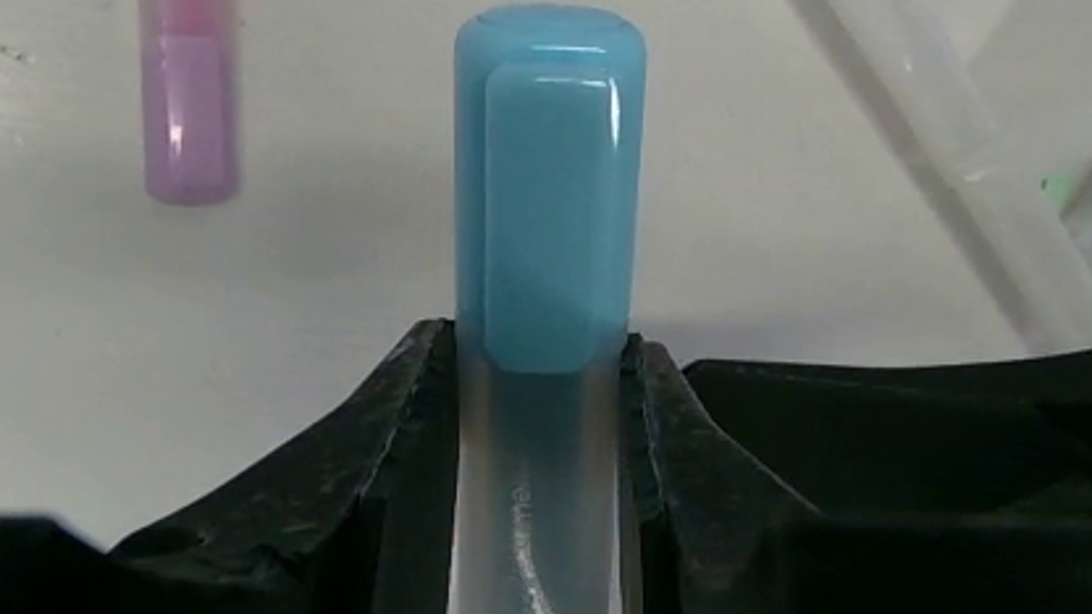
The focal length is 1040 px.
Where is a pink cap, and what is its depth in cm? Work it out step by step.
Location: (182, 69)
Edge pixels: (186, 37), (192, 202)
Apparent span = √((192 - 186)² + (202 - 37)²) = 165 px
Actual span ≈ 4.6 cm
Distance from the camera = focal length × actual span / apparent span = 1040 × 4.6 / 165 = 29.0 cm
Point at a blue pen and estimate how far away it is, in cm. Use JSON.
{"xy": [549, 77], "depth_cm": 12.3}
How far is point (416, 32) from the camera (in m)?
0.32
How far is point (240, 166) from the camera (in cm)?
29.8
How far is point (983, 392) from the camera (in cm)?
20.0
